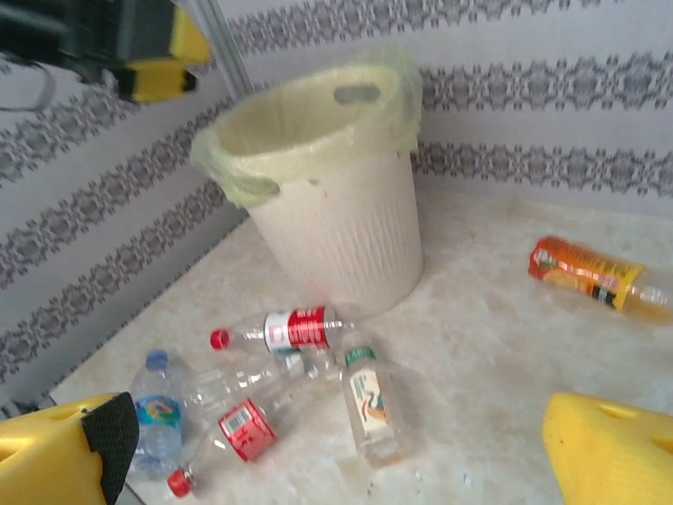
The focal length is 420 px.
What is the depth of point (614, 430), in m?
0.071
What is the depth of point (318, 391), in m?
0.554
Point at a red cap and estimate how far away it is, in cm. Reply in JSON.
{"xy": [221, 336], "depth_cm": 63.0}
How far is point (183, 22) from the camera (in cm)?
30.1
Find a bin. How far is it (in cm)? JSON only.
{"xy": [309, 153], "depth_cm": 43.7}
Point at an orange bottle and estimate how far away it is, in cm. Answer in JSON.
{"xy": [636, 289], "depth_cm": 47.4}
